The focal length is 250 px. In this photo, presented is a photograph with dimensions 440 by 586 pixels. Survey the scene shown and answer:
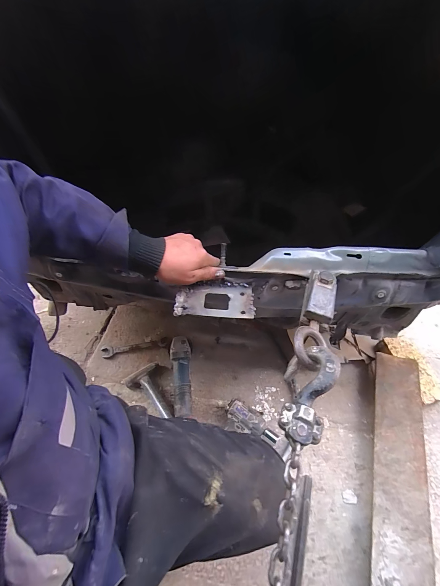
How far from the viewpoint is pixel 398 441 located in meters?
0.72

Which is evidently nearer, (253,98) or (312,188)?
(253,98)

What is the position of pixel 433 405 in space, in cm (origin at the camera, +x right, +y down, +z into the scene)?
(72.2, 38.1, 85.9)

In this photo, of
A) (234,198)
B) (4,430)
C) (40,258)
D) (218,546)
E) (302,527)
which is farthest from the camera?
(234,198)

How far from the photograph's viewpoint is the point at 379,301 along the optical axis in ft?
1.74

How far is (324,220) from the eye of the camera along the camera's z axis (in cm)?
106.4

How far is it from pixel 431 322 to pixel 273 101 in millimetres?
1072

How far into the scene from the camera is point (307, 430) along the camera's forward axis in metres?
0.30

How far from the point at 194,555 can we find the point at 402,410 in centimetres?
69.5

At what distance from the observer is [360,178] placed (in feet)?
3.01

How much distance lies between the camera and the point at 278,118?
766mm

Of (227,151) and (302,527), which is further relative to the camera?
(227,151)

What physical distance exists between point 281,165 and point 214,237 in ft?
1.24

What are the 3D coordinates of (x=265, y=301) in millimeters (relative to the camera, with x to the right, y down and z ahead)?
(100, 19, 556)

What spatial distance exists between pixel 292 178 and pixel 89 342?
3.279 feet

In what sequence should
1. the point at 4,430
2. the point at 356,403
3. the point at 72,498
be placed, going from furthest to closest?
1. the point at 356,403
2. the point at 72,498
3. the point at 4,430

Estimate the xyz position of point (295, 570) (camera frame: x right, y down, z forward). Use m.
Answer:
(0.179, 0.657, 0.600)

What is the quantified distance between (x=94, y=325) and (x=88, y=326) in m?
0.02

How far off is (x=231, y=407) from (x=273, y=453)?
0.946ft

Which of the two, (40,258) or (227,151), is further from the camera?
(227,151)

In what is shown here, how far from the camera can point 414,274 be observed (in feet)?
1.66

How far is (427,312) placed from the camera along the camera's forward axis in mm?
1117

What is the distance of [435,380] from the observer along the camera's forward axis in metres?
0.86
